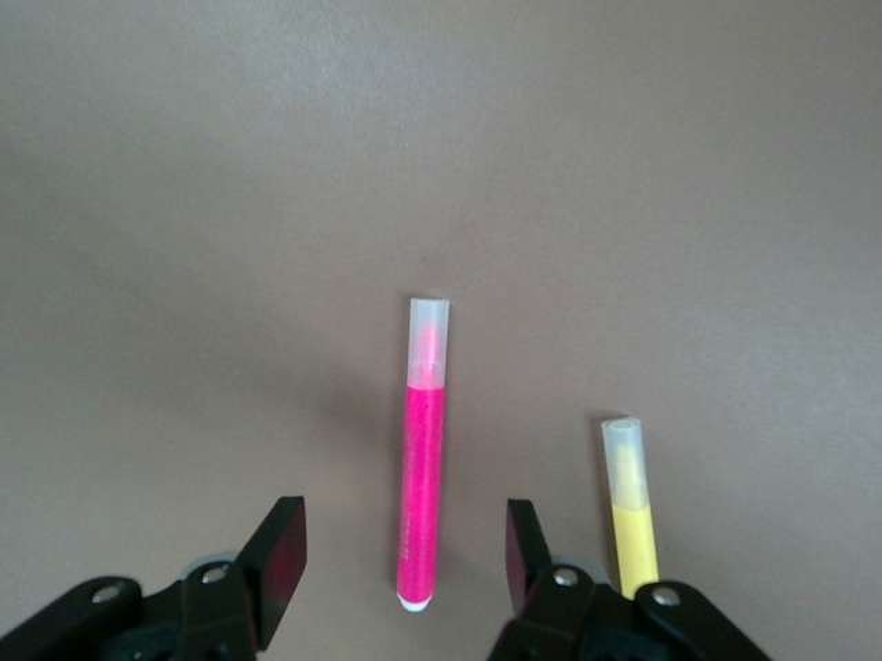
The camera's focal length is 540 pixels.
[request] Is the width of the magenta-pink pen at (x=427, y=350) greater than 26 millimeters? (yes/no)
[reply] No.
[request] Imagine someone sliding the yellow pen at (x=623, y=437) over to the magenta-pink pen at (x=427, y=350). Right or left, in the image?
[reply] Left.
